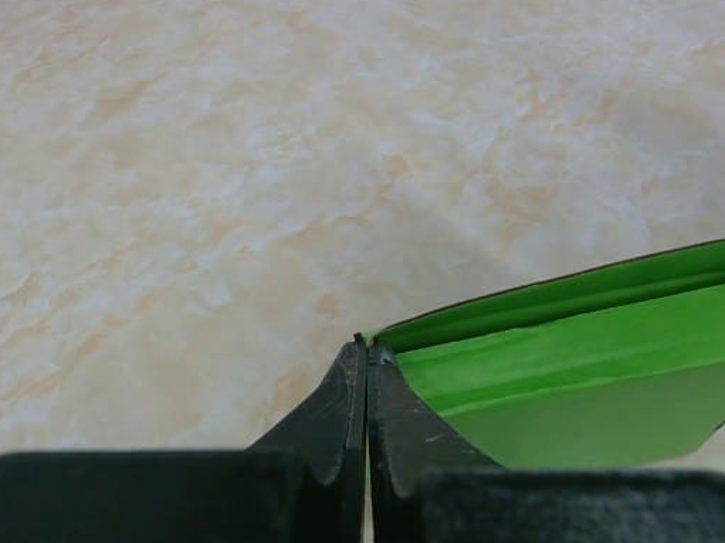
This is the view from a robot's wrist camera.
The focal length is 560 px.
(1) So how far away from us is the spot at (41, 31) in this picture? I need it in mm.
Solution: The spot at (41, 31) sits about 465 millimeters away.
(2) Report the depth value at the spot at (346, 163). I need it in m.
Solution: 0.340 meters.
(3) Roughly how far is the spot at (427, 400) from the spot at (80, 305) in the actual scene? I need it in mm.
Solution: Roughly 203 millimeters in a straight line.
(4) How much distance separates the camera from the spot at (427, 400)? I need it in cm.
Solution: 14.2 centimeters.
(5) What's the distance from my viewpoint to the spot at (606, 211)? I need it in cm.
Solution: 30.6 centimeters, roughly.
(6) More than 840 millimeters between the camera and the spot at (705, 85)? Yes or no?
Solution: No
